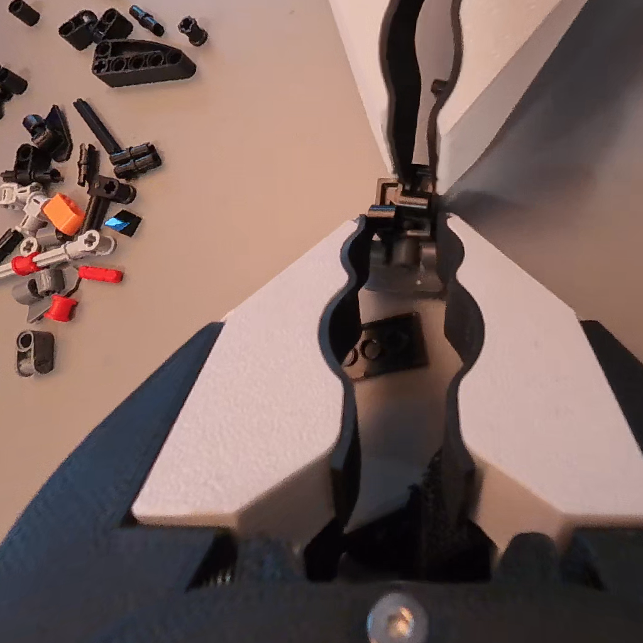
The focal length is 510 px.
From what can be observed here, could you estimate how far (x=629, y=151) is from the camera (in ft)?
0.43

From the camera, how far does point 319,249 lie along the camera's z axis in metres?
0.12

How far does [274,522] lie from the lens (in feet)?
0.23

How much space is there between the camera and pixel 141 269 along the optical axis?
18.8 centimetres

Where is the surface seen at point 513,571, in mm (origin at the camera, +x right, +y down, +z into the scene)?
(22, 27, 57)

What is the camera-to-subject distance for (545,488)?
0.210 ft

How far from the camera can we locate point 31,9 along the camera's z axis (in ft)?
0.73

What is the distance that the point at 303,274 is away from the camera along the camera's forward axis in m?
0.11

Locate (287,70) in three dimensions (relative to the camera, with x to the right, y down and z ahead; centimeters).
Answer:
(-1.1, -9.1, 17.9)

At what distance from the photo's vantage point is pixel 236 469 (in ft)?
0.24

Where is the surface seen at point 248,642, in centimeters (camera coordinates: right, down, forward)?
(-0.6, 3.0, 5.3)

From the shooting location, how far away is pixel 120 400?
18.3cm
